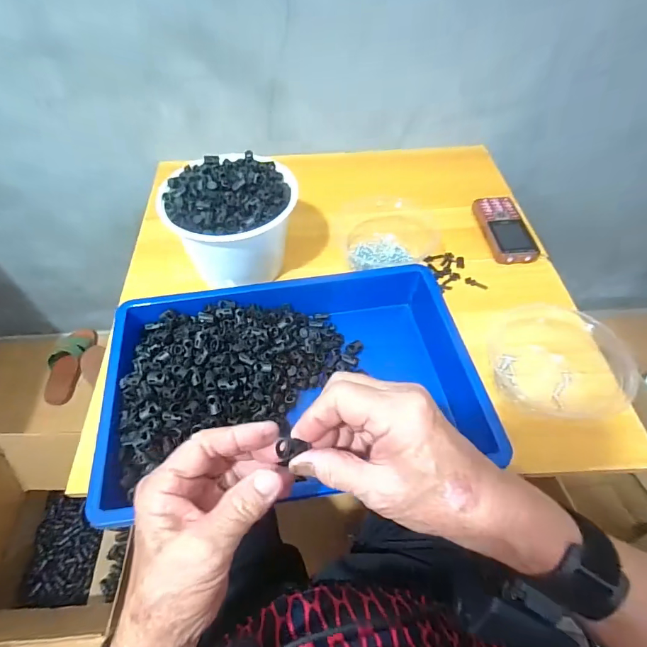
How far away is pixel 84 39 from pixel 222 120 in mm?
215

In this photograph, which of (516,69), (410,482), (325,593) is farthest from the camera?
(516,69)

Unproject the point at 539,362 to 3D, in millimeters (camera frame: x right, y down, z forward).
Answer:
(238, 45, 457)

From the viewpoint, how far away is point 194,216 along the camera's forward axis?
46.1 cm

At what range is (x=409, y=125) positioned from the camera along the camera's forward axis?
2.477ft

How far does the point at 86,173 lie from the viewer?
2.418ft

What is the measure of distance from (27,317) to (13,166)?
0.591 m

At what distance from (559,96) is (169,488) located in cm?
89.3

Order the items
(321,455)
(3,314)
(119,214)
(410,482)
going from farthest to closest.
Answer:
(3,314)
(119,214)
(321,455)
(410,482)

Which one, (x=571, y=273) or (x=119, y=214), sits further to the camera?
(x=571, y=273)

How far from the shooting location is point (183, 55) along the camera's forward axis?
0.614 metres

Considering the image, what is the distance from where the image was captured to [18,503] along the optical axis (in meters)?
0.713

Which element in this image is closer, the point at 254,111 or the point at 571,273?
the point at 254,111

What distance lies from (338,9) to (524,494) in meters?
0.686

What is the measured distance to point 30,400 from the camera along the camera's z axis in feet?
3.101

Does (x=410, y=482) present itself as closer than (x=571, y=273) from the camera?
Yes

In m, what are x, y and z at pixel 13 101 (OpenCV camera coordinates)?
(-0.493, -0.350, 0.622)

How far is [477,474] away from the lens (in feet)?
0.731

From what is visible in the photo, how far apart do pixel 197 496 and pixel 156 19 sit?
25.95 inches

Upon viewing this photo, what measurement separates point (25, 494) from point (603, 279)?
1445mm

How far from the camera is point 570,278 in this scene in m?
1.128

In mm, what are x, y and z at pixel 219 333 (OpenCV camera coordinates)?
(-116, 12, 430)

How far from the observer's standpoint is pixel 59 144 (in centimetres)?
68.8
